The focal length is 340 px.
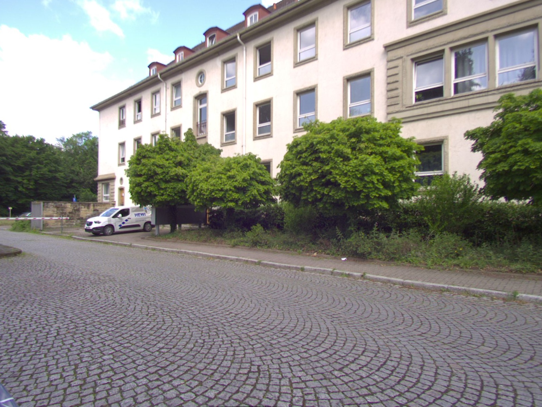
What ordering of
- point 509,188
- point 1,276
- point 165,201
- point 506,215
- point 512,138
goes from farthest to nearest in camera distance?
1. point 165,201
2. point 506,215
3. point 509,188
4. point 512,138
5. point 1,276

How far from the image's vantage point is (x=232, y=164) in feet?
46.7

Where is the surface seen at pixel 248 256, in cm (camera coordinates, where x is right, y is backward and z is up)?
(-78, -1164, -178)

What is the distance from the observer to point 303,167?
10.9 meters

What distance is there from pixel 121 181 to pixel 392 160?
27712mm

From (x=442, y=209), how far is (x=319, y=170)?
12.9ft

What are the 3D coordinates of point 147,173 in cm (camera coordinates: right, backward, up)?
(-608, -1627, 144)

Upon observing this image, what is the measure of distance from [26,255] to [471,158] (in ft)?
53.1

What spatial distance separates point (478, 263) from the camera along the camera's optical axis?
877 centimetres

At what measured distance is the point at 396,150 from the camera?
10000 mm

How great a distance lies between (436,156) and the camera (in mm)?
14731

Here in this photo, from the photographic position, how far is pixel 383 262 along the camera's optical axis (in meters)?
9.87

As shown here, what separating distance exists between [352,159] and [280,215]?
741 cm

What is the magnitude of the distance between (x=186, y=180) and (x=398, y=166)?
9216 millimetres

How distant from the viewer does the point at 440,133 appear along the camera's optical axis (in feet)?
45.9

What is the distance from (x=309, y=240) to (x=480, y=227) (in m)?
6.43

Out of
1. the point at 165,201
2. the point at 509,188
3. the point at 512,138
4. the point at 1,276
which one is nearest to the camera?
the point at 1,276

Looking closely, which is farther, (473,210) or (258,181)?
(258,181)

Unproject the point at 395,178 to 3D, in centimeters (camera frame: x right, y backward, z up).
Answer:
(346, -970, 68)

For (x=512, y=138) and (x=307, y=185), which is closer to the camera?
(x=512, y=138)

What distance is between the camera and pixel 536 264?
817 cm

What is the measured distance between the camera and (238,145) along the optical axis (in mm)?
21234

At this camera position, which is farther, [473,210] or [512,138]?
[473,210]
